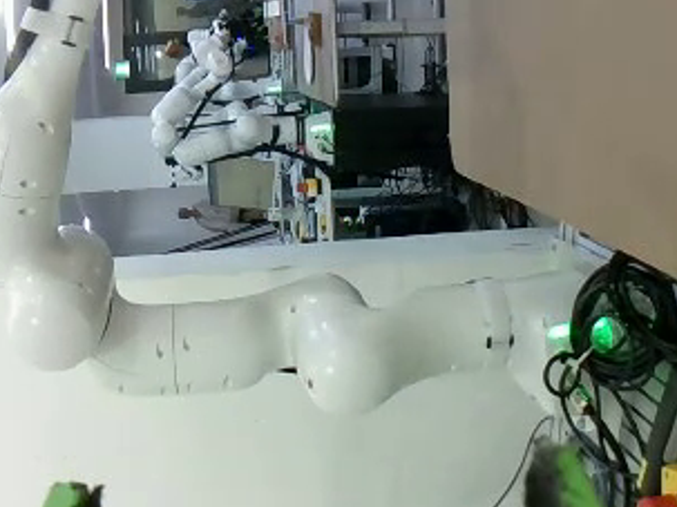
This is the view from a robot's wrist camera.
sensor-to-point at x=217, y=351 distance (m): 0.854
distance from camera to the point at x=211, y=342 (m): 0.853
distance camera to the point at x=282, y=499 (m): 1.112
